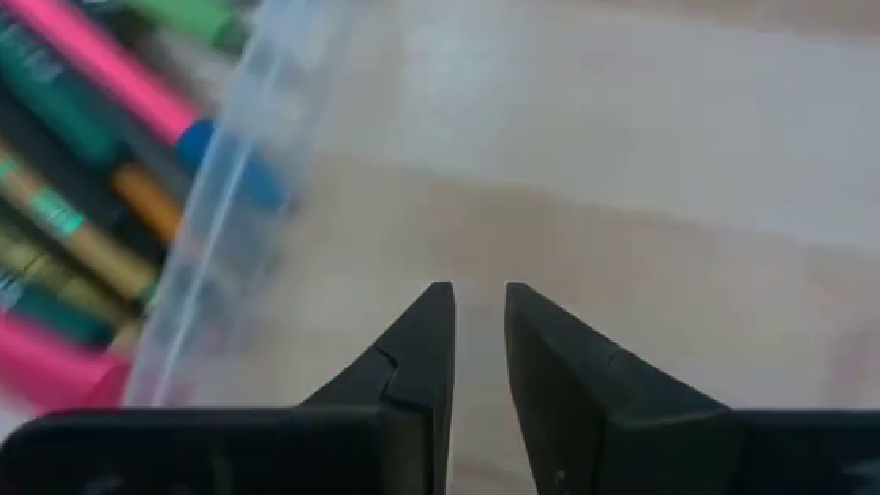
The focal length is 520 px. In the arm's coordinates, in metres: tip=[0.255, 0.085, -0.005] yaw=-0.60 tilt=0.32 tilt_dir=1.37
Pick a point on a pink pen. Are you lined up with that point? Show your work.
Pink pen: pixel (57, 377)
Going straight down, the gripper lands at: (482, 288)
Error right in the picture ≈ -0.092 m
Error up in the picture ≈ -0.017 m
Picture right, in the arm's axes = (cos(yaw), sin(yaw)) = (cos(-0.60), sin(-0.60)) = (0.825, -0.565)
Picture up, in the arm's axes = (-sin(yaw), cos(yaw)) = (0.565, 0.825)
Move = error right × picture right + error up × picture up = -0.092 × (0.825, -0.565) + (-0.017) × (0.565, 0.825) = (-0.086, 0.038) m
Goal = tip + move = (0.255, 0.085) + (-0.086, 0.038) = (0.169, 0.123) m
Length of the move = √((-0.086)² + 0.038²) = 0.094 m
Lined up (within 0.02 m)? 0.094 ≥ 0.02, so no
